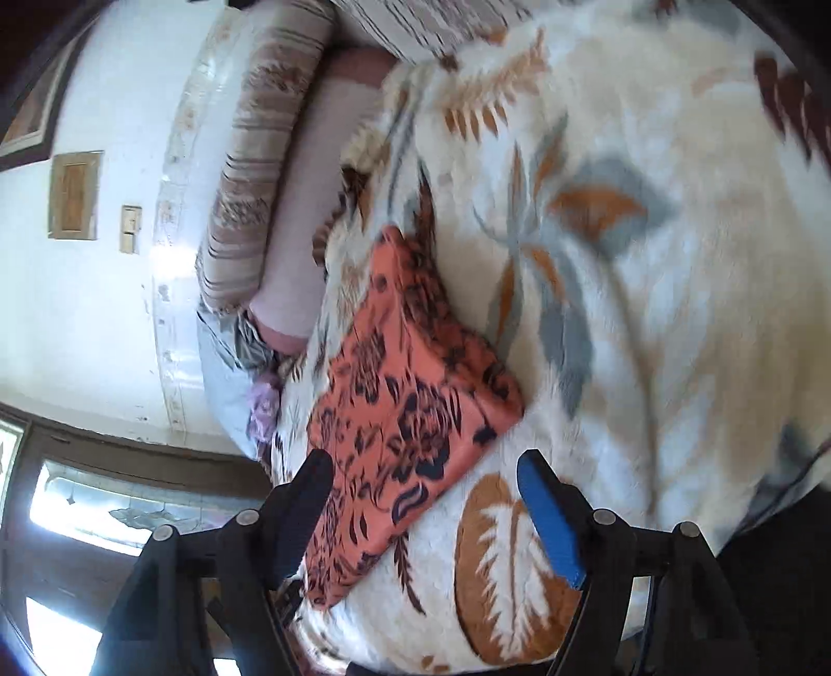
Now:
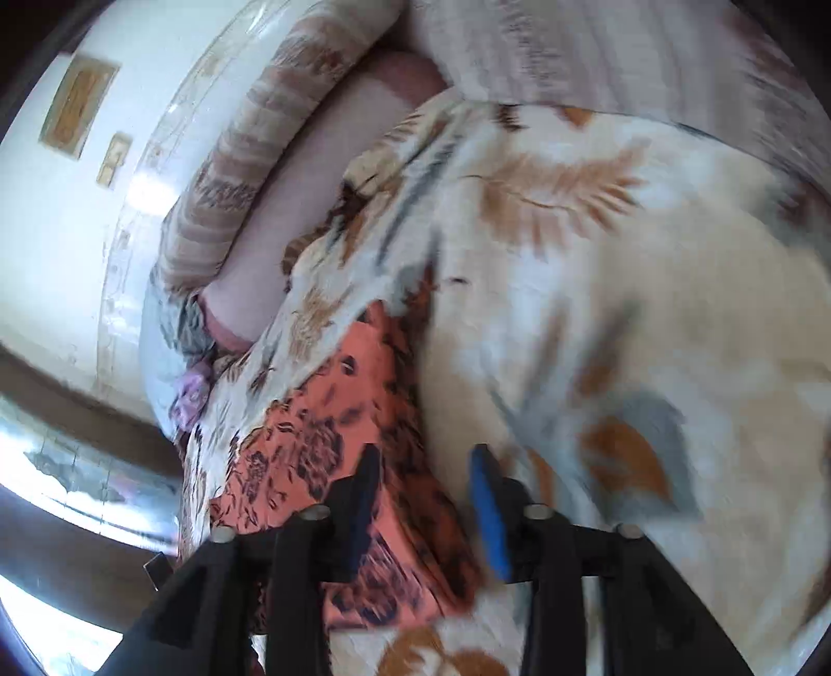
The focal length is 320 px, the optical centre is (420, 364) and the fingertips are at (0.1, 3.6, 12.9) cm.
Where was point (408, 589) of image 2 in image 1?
[452, 414]
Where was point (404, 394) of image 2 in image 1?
[425, 273]
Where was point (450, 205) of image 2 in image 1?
[424, 136]
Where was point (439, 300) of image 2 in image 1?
[435, 203]
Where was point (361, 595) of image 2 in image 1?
[417, 451]
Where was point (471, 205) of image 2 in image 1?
[439, 128]
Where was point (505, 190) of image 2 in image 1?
[461, 107]
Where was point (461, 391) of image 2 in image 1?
[466, 248]
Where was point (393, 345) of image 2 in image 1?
[410, 248]
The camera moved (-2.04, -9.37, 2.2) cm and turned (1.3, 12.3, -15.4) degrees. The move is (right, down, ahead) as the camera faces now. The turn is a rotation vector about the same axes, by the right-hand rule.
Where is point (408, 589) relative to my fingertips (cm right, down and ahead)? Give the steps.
In image 1: (452, 414)
Lens distortion: too large to triangulate
Depth ~ 12.9 cm
Right of the camera ~ -0.6 cm
Down from the camera ~ 11.0 cm
From the fingertips = (right, down, depth) - fingertips = (-0.6, 11.0, 12.9) - (0.1, 3.6, 12.9) = (-0.7, 7.4, 0.0) cm
Would closing now pinch that exact spot? no
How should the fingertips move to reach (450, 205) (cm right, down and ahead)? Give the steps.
In image 1: (424, 136)
Lens distortion: too large to triangulate
Depth ~ 27.8 cm
Right of the camera ~ 2.9 cm
Down from the camera ~ -15.3 cm
From the fingertips = (right, down, depth) - fingertips = (2.9, -15.3, 27.8) - (0.1, 3.6, 12.9) = (2.8, -18.9, 14.9) cm
Would closing now pinch that exact spot? no
